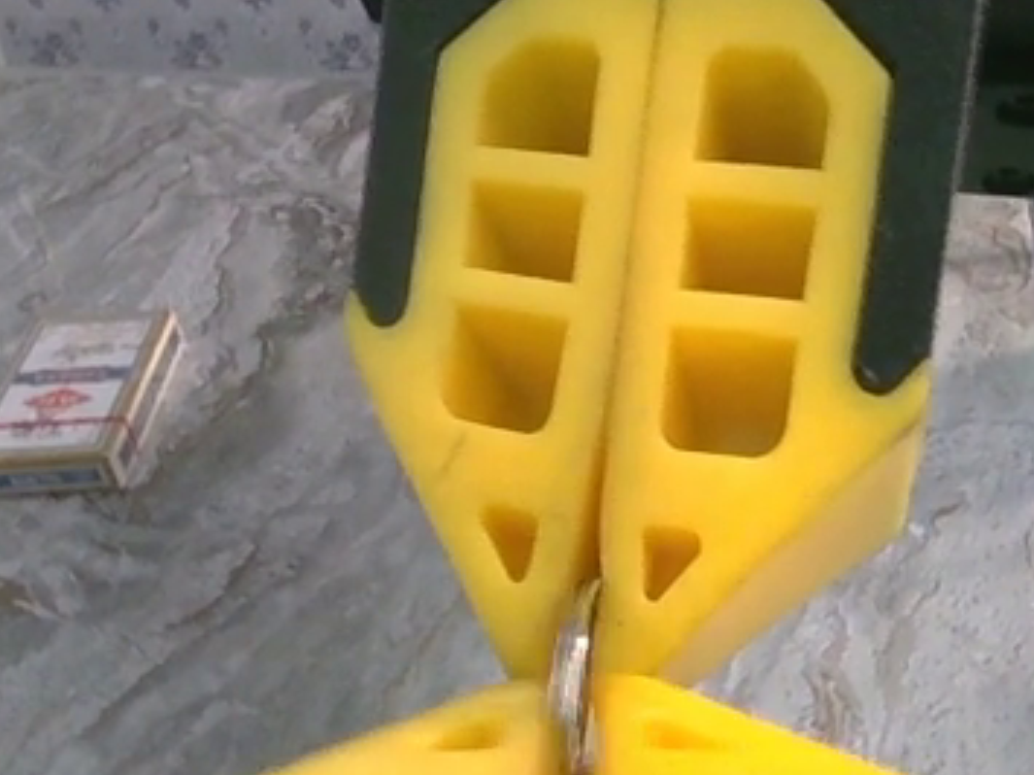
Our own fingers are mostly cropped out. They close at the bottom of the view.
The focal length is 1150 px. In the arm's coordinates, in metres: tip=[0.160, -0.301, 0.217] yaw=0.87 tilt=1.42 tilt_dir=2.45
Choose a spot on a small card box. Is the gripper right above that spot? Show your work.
Small card box: pixel (71, 403)
Where the gripper would land: below the image
Offset right in the image ≈ -0.199 m
Offset up in the image ≈ 0.273 m
Image right, in the arm's axes = (cos(yaw), sin(yaw)) = (cos(0.87), sin(0.87)) = (0.645, 0.764)
Image up, in the arm's axes = (-sin(yaw), cos(yaw)) = (-0.764, 0.645)
Move = offset right · image right + offset up · image up = -0.199 · (0.645, 0.764) + 0.273 · (-0.764, 0.645) = (-0.337, 0.024) m
New position = tip + move = (0.160, -0.301) + (-0.337, 0.024) = (-0.177, -0.277) m
Distance to move = √((-0.337)² + 0.024²) = 0.338 m
Lined up (within 0.02 m)? 0.338 ≥ 0.02, so no
